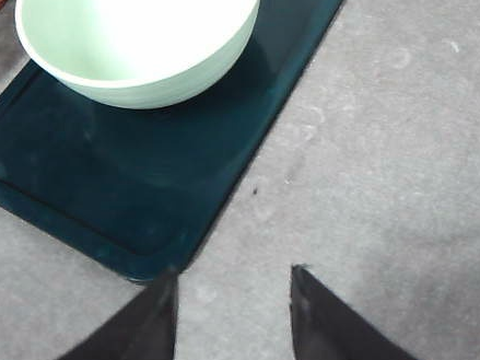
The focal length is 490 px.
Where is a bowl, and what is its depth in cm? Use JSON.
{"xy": [140, 0], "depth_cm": 31.4}
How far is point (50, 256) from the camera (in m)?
0.265
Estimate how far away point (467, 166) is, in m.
0.254
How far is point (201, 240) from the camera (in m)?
0.253
